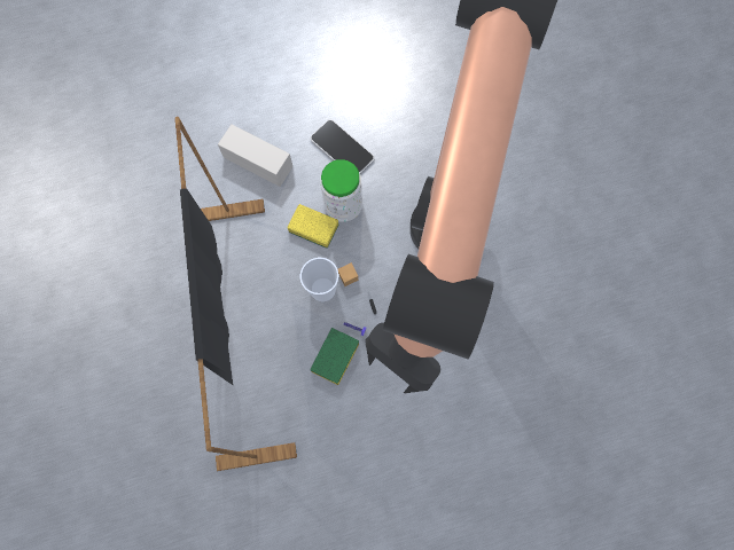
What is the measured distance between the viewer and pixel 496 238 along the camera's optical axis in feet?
4.922

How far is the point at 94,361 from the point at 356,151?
0.723m

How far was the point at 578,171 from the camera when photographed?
154.4 cm

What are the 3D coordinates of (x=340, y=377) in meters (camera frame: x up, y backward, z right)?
(-0.208, -1.390, -0.055)

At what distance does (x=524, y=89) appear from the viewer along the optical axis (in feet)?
5.261

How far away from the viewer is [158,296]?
147.1 cm

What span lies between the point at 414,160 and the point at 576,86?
42.6 centimetres

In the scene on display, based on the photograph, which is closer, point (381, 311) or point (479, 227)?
point (479, 227)

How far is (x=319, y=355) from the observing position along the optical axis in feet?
4.602

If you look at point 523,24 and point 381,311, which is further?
point 381,311

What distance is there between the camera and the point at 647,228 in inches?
59.19

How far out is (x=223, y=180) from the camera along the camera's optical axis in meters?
1.546

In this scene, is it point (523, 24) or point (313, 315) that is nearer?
point (523, 24)

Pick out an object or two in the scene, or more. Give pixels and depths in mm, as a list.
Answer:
- cup [320,279]: 1474 mm
- sponge [313,226]: 1482 mm
- jar [342,190]: 1373 mm
- block [256,155]: 1490 mm

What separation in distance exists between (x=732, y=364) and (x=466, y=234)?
866 mm

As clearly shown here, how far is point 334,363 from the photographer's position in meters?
1.398

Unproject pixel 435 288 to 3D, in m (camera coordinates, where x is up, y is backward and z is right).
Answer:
(-0.017, -0.863, 0.086)

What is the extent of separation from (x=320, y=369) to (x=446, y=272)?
1.945 feet
